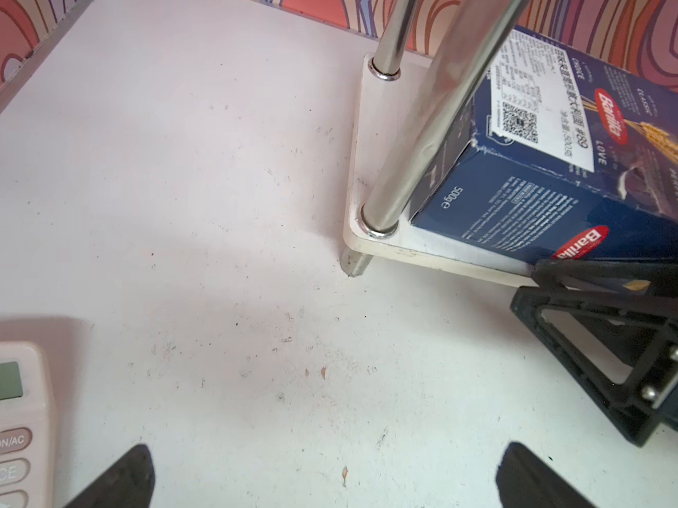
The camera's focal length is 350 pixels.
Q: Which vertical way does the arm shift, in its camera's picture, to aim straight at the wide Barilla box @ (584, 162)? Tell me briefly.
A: Move up in the image.
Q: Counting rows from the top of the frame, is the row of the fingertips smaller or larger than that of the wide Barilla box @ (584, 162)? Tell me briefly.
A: The row number is larger for the fingertips.
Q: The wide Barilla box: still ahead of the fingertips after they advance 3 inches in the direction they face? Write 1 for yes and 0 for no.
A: 1
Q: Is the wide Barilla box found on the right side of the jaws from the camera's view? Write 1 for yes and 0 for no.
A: 1
